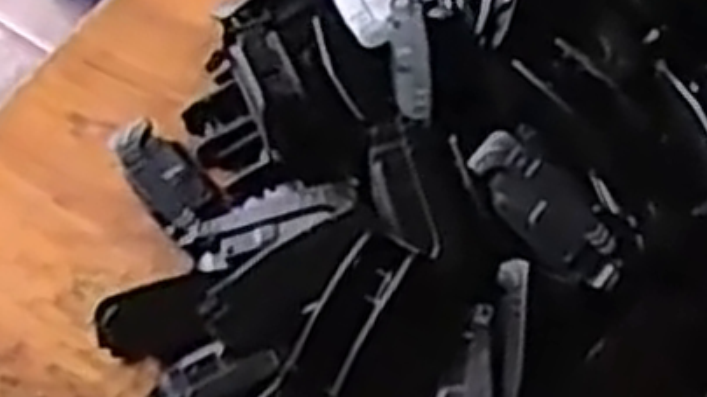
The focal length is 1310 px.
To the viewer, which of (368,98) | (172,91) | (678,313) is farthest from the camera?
(172,91)

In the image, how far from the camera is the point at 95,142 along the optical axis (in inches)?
15.86

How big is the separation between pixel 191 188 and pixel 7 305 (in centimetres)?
6.1

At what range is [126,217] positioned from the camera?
1.270 feet

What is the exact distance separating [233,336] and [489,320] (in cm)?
6.9

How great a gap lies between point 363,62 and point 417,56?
0.071 ft

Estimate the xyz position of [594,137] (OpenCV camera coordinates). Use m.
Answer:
(0.061, -0.015, 0.330)

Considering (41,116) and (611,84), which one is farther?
(41,116)

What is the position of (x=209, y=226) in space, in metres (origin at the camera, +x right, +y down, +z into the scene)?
(-0.038, 0.007, 0.356)

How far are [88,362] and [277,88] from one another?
8.8cm

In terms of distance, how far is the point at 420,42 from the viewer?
35.0 centimetres

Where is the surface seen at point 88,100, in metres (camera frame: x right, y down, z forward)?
(-0.081, -0.031, 0.416)

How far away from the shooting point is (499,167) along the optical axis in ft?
1.06

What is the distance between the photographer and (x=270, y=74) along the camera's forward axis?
0.37 m

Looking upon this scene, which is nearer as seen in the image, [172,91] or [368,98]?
[368,98]

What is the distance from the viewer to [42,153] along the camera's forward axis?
1.328 ft

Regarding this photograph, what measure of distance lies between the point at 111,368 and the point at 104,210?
50 millimetres

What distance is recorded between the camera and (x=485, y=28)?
1.149 ft

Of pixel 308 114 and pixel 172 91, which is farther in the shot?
pixel 172 91

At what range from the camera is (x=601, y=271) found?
0.999 feet

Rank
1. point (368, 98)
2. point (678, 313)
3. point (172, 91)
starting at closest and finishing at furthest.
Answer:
point (678, 313), point (368, 98), point (172, 91)

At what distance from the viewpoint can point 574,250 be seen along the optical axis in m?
0.31

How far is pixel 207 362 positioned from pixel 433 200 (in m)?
0.07
